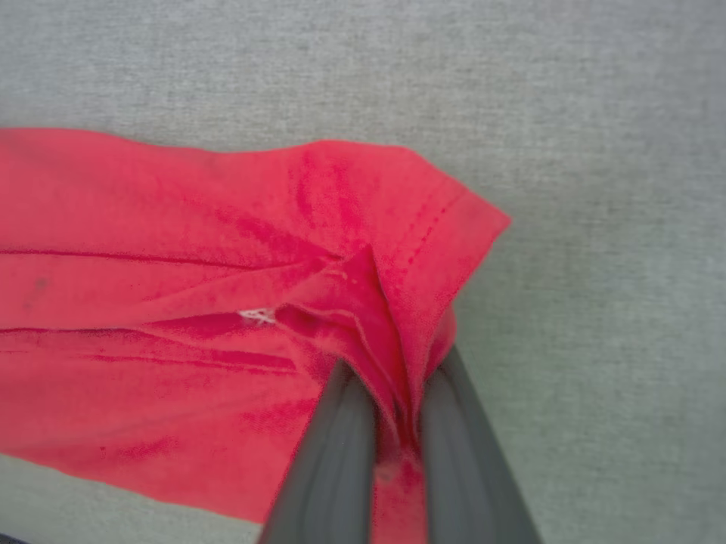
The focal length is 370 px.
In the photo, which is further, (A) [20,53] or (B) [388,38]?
(A) [20,53]

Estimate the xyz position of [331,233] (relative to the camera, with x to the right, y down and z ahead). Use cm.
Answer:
(-1.0, -1.3, 12.3)

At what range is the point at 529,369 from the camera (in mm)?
114

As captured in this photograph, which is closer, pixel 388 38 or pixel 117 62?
pixel 388 38

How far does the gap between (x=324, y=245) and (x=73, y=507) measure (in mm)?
160

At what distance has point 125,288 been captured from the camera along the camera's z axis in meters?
0.14

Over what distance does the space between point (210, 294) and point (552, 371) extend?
4.58 inches

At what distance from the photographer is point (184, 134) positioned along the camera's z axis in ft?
0.45

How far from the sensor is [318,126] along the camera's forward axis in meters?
0.13

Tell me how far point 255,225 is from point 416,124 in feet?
0.21

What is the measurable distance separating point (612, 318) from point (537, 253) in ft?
0.10

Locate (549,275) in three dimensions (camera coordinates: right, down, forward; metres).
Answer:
(0.059, 0.001, 0.113)

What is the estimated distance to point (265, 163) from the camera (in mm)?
130

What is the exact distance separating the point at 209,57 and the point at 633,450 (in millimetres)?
197

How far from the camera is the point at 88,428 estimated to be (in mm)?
148

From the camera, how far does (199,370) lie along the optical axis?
14.0 centimetres

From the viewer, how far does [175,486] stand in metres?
0.14

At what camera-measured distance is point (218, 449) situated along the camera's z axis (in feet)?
0.46

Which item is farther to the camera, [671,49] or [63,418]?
[63,418]

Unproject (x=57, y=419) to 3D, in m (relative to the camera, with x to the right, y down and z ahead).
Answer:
(-0.121, 0.059, 0.152)

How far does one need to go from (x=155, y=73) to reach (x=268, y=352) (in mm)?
112
